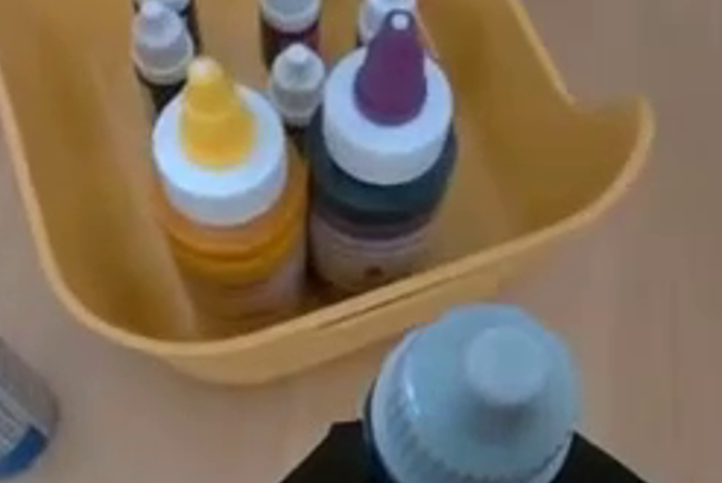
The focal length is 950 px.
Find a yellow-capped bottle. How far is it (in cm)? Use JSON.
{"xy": [229, 203], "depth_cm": 19.4}
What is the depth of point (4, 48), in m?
0.23
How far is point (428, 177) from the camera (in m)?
0.21
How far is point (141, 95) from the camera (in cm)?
29.8
